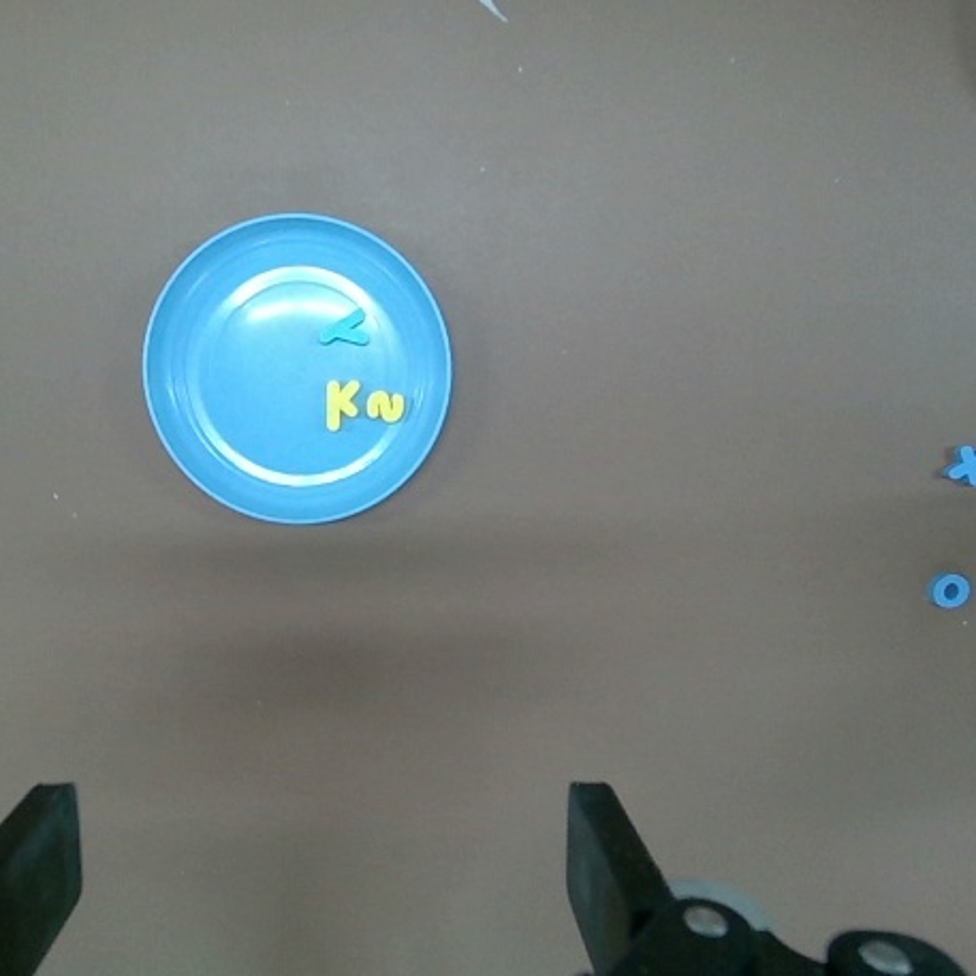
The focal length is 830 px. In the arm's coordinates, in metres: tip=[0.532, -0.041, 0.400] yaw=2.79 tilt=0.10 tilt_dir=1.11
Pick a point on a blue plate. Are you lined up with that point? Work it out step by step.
Blue plate: at (297, 355)
Going straight down, the gripper lands at: (368, 470)
Offset right in the picture: about -0.045 m
Offset up in the picture: about 0.077 m
Picture right, in the arm's axes = (cos(yaw), sin(yaw)) = (cos(2.79), sin(2.79)) = (-0.939, 0.344)
Picture up, in the arm's axes = (-sin(yaw), cos(yaw)) = (-0.344, -0.939)
Move = offset right * picture right + offset up * picture up = -0.045 * (-0.939, 0.344) + 0.077 * (-0.344, -0.939) = (0.016, -0.088) m
Target = tip + move = (0.532, -0.041) + (0.016, -0.088) = (0.548, -0.129) m
Length of the move = sqrt(0.016^2 + (-0.088)^2) = 0.089 m
Lined up (within 0.02 m)? 0.089 >= 0.02, so no
